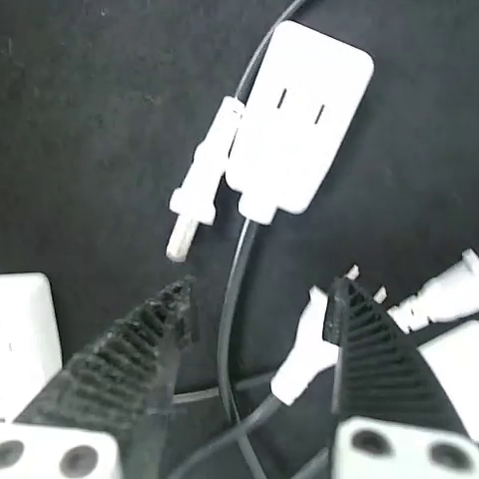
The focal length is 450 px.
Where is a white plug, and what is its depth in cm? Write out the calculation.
Pixel: (312, 79)
Edges: (252, 220), (329, 37)
Apparent span = sqrt((329 - 252)^2 + (220 - 37)^2) = 199 px
Real span: about 5.8 cm
Depth = focal length * real span / apparent span = 450 * 5.8 / 199 = 13.1 cm
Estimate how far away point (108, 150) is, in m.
0.158
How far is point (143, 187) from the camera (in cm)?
16.1
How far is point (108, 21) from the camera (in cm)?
14.8
